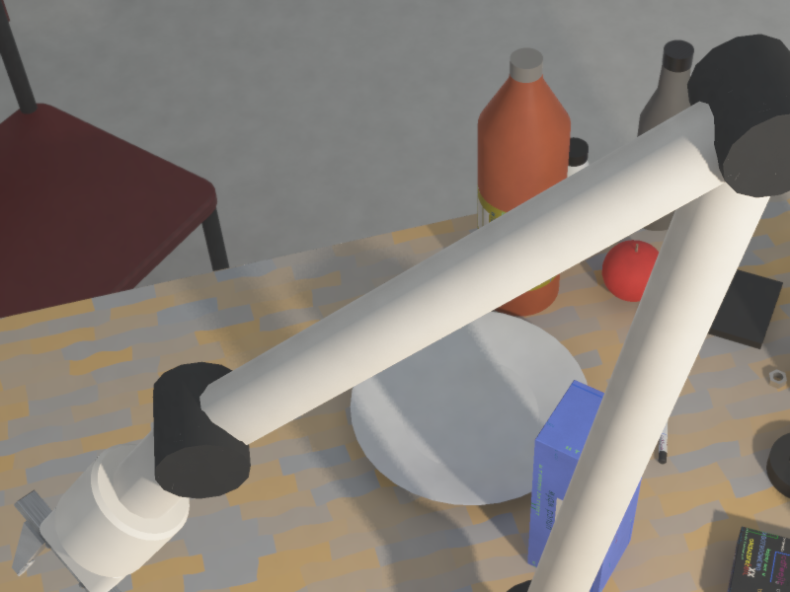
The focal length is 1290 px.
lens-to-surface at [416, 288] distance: 0.69m.
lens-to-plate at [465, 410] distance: 1.29m.
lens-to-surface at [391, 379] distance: 1.31m.
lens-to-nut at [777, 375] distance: 1.30m.
